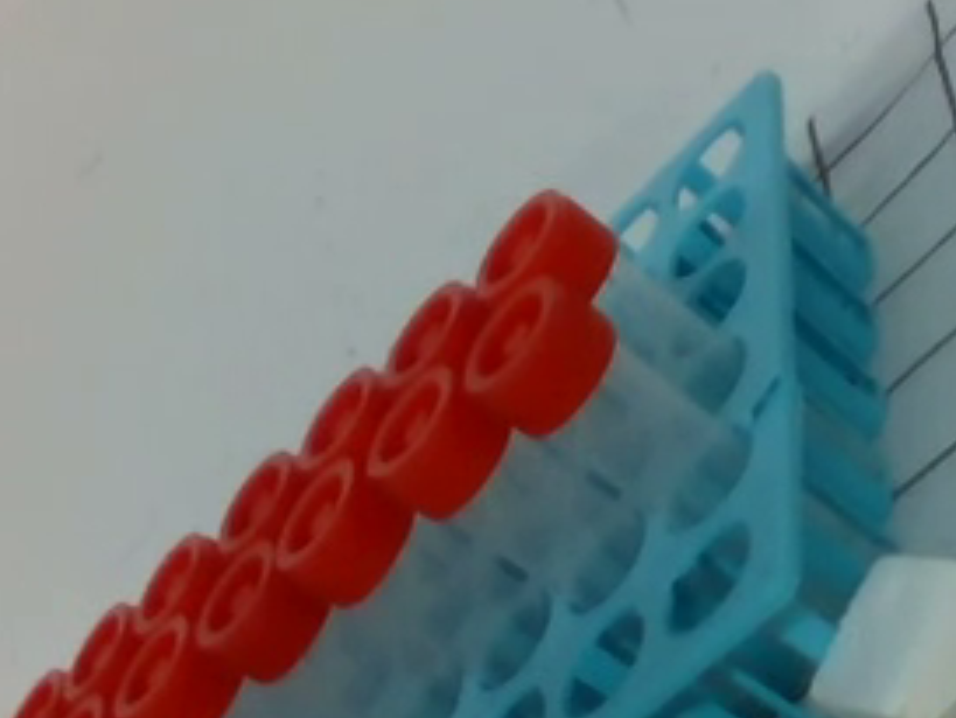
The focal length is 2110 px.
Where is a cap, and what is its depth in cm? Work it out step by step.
Position in the image: (544, 355)
Endpoints: (503, 419), (575, 299)
Apparent size = sqrt((575 - 503)^2 + (419 - 299)^2) = 140 px
True size ≈ 2.8 cm
Depth = focal length * true size / apparent size = 2110 * 2.8 / 140 = 42.2 cm
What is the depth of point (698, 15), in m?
0.604
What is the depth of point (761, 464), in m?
0.437
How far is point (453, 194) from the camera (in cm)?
63.2
